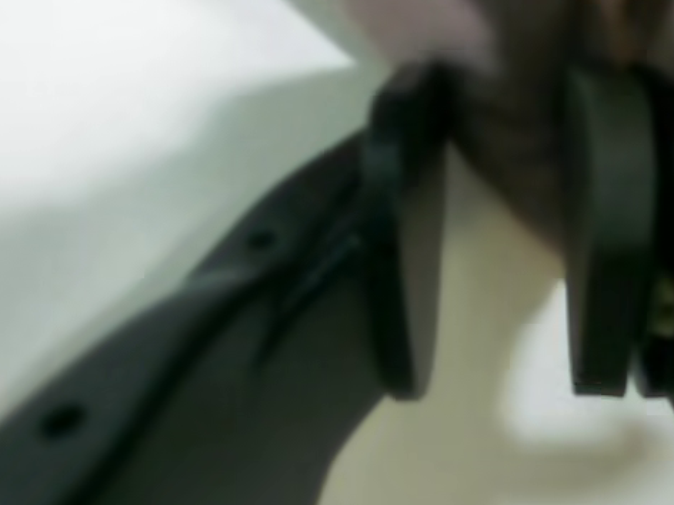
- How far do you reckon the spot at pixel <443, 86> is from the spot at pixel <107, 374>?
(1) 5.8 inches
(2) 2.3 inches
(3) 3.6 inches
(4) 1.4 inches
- 2
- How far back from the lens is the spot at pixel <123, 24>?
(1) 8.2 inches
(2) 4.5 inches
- 2
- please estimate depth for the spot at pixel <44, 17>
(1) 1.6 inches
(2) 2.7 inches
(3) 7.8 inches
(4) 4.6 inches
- 4
